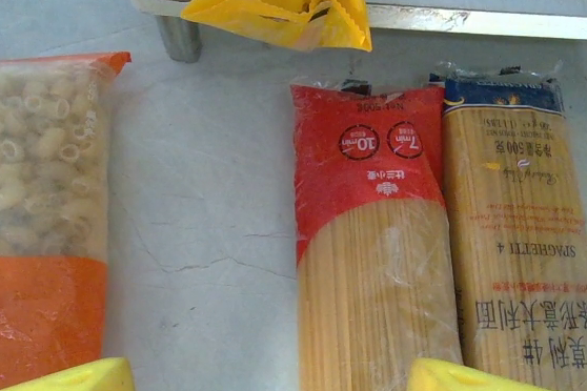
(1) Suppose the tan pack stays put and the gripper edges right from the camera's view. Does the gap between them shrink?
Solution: Yes
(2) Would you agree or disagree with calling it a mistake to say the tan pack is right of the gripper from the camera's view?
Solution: Disagree
